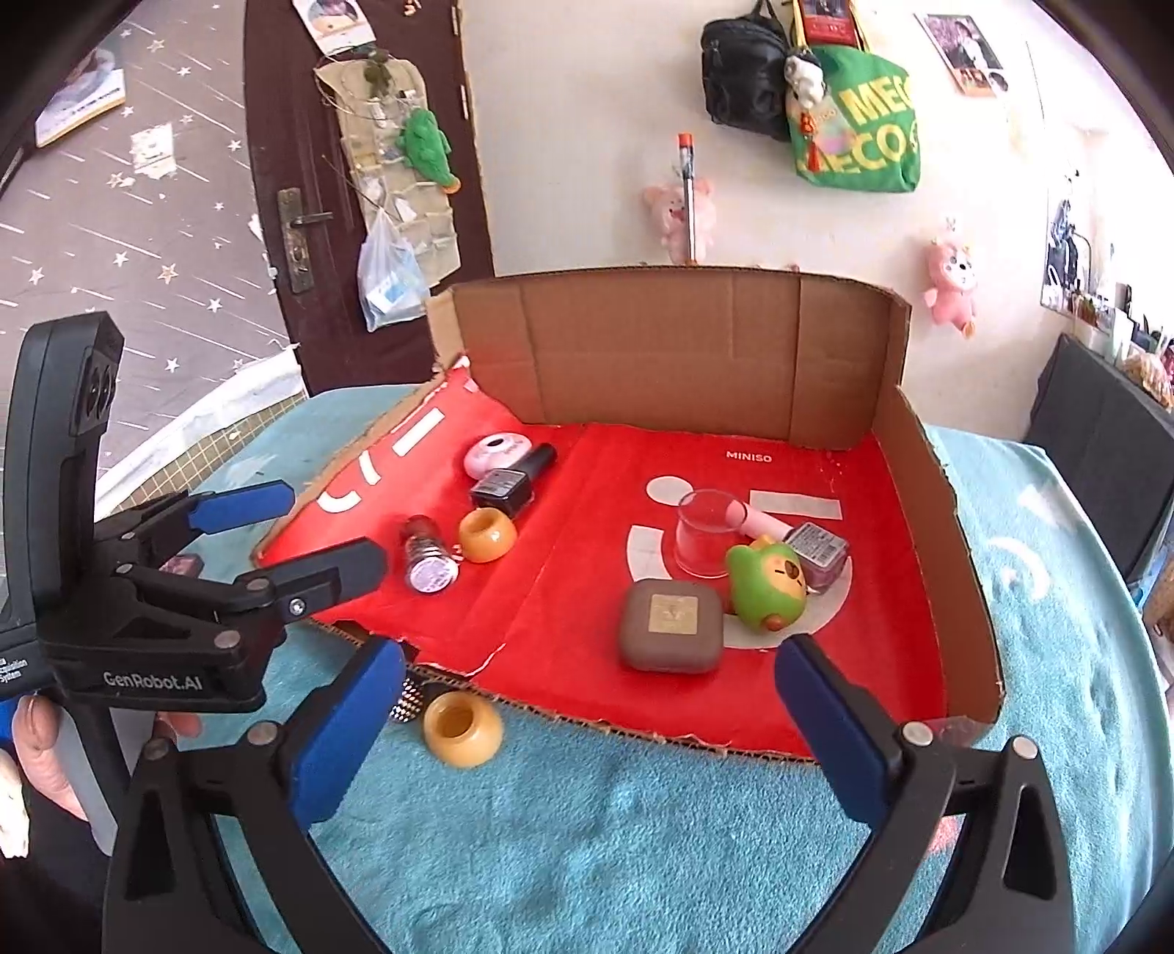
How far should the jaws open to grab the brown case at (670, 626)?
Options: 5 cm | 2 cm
5 cm
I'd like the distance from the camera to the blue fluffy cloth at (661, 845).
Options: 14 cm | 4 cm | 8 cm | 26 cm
14 cm
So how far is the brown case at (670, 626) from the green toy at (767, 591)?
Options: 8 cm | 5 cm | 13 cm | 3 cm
5 cm
